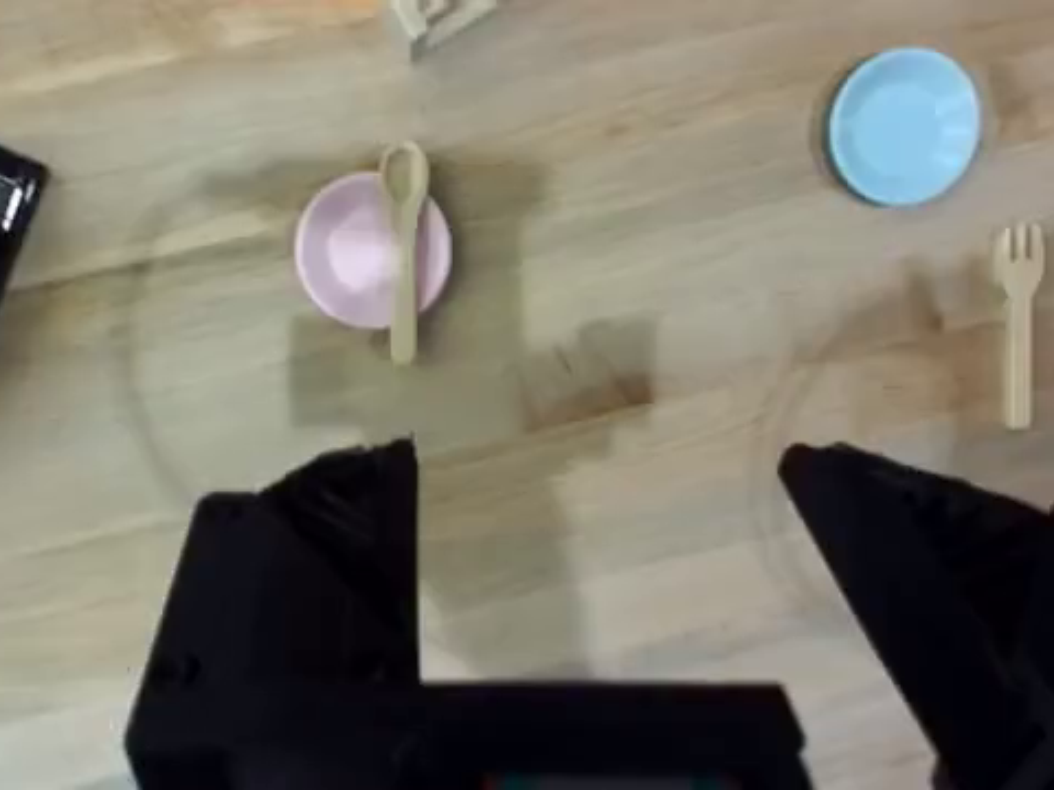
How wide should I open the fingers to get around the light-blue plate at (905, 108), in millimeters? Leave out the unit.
81
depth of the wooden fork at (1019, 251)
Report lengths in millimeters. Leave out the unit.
437
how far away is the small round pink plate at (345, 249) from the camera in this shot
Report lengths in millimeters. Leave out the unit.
411
